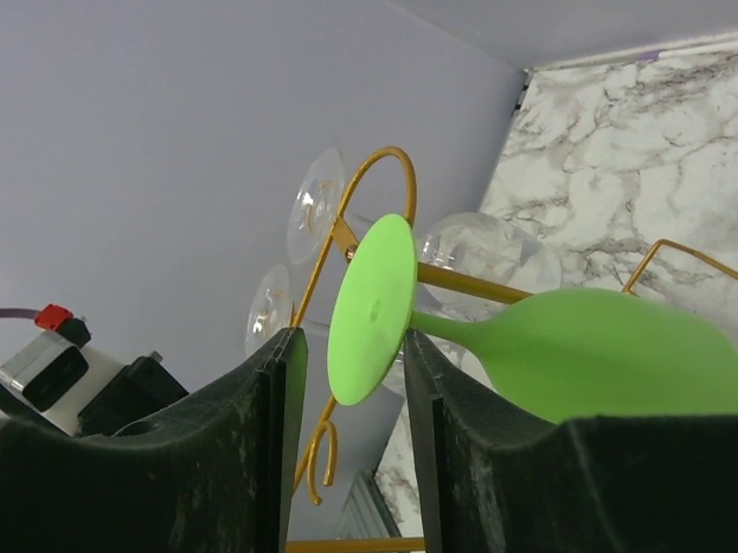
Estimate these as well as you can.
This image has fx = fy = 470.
Q: Could you tell me how far apart the surface at x=520, y=223 and the surface at x=605, y=251 really are (mm)? Number only.
A: 147
Q: quick q: the surface at x=520, y=223 under 300 mm from the cam?
A: no
Q: Of the two, the surface at x=605, y=251 and the surface at x=360, y=534, which is closest to the camera?
A: surface at x=605, y=251
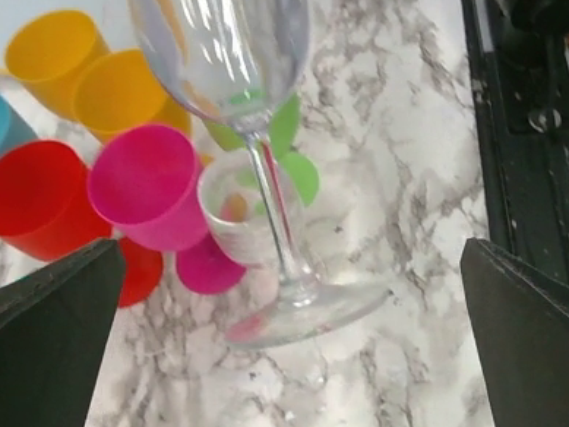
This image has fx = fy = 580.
Q: Could you tell me how far apart the surface at x=237, y=247 and the surface at x=506, y=426 really are (mm)? Number only.
A: 289
Q: quick q: the surface at x=471, y=282 under 60 mm from the cam?
A: no
Q: Of the two, the surface at x=341, y=46 and the surface at x=549, y=407, which is closest to the camera?
A: surface at x=549, y=407
